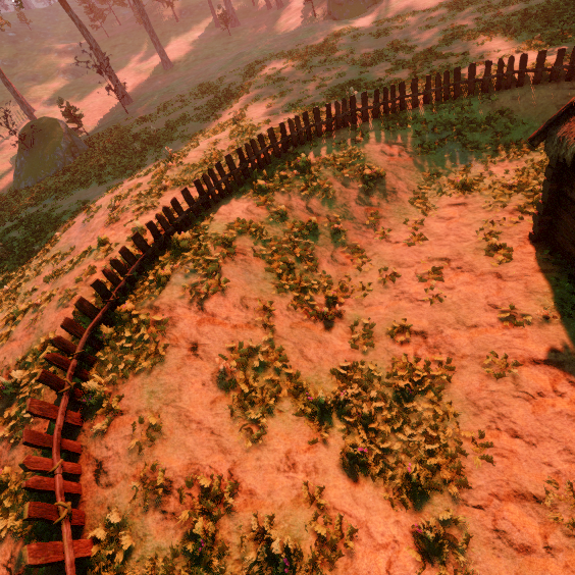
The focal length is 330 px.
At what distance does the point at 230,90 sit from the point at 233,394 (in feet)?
94.4

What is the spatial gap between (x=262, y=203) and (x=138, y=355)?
7.03 m

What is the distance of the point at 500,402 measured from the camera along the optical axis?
24.0 feet

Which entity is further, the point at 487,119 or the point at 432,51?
the point at 432,51

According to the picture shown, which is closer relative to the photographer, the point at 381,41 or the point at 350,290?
the point at 350,290

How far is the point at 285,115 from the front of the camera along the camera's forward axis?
1742 cm

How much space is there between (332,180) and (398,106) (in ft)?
20.7

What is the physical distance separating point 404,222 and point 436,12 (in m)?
25.5

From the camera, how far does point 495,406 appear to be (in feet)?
24.0

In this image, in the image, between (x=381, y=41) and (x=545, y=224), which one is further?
(x=381, y=41)

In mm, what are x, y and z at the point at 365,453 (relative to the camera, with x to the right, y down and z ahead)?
(1804, 3807, 7538)

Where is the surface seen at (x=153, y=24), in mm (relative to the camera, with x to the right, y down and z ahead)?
(-23797, -46757, 57809)

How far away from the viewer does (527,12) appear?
19389 millimetres

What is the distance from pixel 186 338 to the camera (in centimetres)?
831

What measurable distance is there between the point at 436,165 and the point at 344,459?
12.6m

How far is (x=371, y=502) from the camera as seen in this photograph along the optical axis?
6.77 metres

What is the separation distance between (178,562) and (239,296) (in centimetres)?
594

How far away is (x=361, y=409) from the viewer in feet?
27.1

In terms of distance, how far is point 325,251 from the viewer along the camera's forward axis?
39.6 feet

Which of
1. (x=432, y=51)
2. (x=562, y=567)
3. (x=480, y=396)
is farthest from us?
(x=432, y=51)

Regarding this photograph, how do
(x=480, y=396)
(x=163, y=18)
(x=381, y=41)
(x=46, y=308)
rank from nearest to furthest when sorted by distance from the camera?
(x=480, y=396)
(x=46, y=308)
(x=381, y=41)
(x=163, y=18)

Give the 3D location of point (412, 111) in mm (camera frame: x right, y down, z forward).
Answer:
(6028, -8476, 15397)

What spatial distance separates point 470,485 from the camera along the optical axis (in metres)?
6.54
